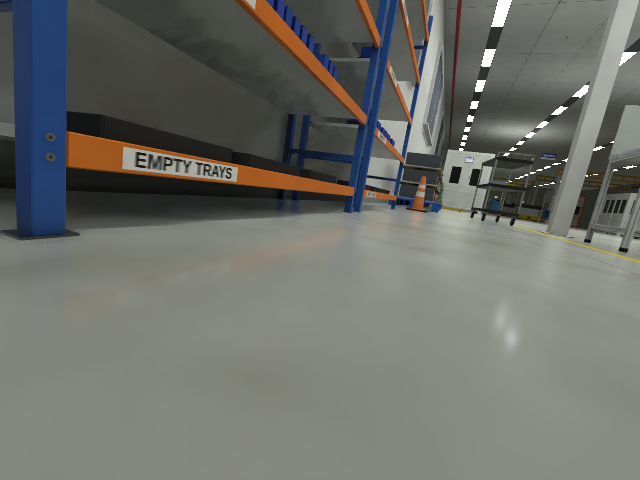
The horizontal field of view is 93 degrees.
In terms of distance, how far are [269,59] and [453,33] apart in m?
9.977

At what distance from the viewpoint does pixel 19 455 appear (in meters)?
0.129

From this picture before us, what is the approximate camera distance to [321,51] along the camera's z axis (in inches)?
85.06

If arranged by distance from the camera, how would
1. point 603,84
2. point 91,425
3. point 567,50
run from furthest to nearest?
1. point 567,50
2. point 603,84
3. point 91,425

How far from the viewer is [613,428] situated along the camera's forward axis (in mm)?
209

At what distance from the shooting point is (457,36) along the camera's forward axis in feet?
25.535

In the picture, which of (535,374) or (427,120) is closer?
(535,374)

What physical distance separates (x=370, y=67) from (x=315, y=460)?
186.4cm

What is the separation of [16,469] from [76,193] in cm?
96.9

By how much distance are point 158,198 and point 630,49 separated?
40.016ft

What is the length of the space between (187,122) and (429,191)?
170.34 inches

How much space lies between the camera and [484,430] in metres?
0.187

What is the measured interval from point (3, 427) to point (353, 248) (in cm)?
61.6

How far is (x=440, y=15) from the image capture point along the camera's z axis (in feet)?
23.406

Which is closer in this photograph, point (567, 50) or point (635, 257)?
point (635, 257)

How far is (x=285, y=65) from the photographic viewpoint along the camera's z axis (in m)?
1.087

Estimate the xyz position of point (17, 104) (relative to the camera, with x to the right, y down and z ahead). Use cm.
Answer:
(-39.2, -17.6, 39.3)

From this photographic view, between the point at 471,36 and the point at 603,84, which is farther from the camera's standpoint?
the point at 471,36

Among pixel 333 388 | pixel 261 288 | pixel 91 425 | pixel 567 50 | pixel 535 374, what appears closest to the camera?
pixel 91 425

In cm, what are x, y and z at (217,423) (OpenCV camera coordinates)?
(-5.4, 9.7, 16.1)

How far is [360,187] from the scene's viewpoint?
6.412 ft

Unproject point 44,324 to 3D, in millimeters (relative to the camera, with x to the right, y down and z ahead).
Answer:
(-203, 62, 224)

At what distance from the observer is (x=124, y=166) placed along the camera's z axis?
19.93 inches
